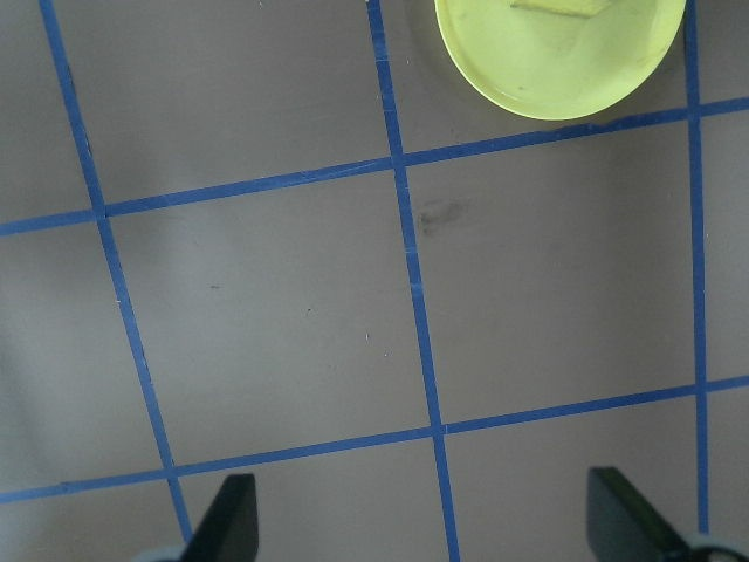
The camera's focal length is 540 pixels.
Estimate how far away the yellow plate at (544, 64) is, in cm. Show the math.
Actual span ≈ 15.7 cm
Edges: (452, 59), (661, 59)
Span in pixels = 661 − 452 = 209 px
Distance from the camera = focal length × actual span ÷ span in pixels = 540 × 15.7 ÷ 209 = 40.6 cm
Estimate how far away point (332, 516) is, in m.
0.51
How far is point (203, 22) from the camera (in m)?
0.40
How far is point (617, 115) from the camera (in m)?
0.43
